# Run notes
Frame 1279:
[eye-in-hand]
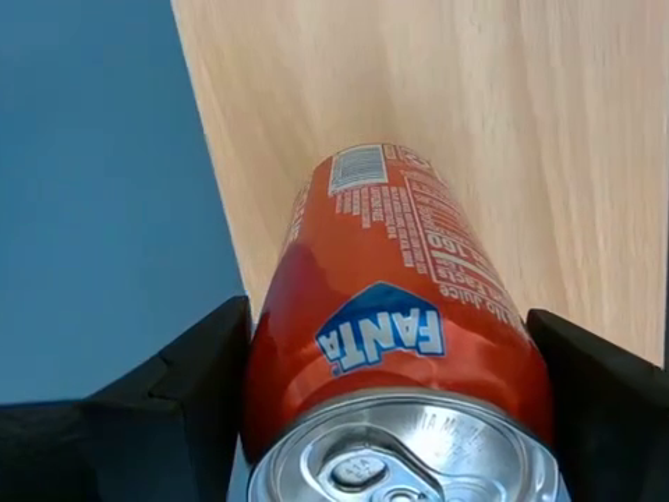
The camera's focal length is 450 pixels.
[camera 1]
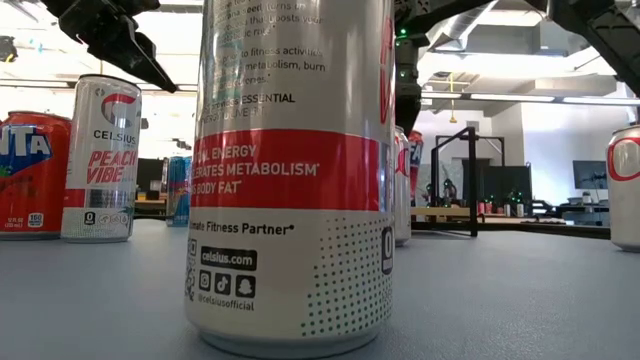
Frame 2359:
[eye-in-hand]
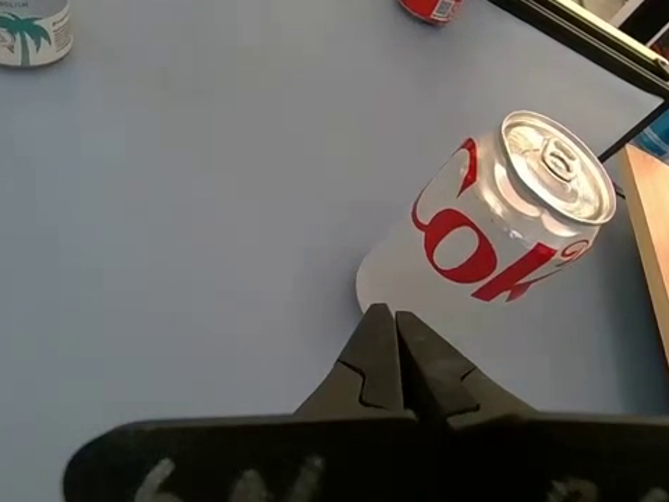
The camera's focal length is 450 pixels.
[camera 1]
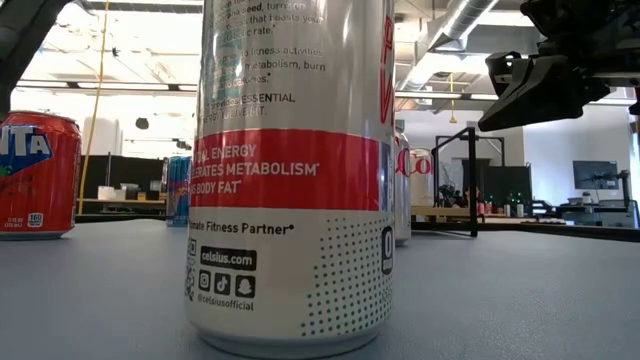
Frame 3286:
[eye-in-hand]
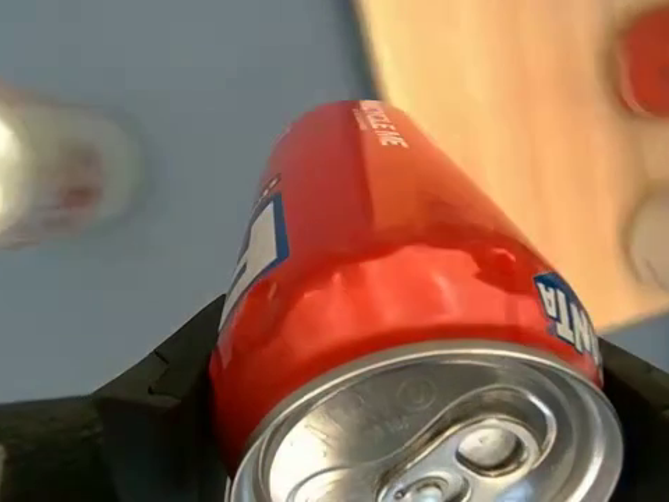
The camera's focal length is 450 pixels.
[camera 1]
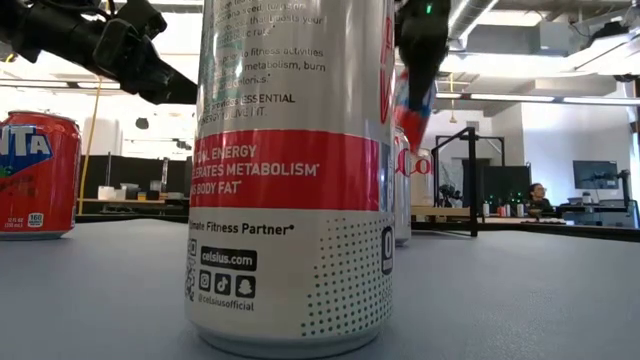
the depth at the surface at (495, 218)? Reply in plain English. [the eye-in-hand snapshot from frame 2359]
I'd estimate 16.4 centimeters.
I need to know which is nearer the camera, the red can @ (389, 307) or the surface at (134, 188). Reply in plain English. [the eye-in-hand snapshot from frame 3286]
The red can @ (389, 307), I think.
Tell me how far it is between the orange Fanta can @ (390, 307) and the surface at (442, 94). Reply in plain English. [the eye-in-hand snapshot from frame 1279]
13.0 centimeters or so.
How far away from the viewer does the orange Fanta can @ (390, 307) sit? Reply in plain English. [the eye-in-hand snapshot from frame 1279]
7.4 centimeters.
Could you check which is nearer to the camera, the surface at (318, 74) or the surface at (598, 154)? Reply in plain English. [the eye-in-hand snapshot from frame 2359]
The surface at (318, 74) is closer.
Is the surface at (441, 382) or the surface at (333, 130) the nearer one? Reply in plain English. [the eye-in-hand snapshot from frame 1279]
The closer one is the surface at (441, 382).
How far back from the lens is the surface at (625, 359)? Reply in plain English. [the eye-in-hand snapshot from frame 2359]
The depth is 30.6 centimeters.
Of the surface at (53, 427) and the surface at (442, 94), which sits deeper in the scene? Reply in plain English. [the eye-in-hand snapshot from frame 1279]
The surface at (442, 94) is the farther one.
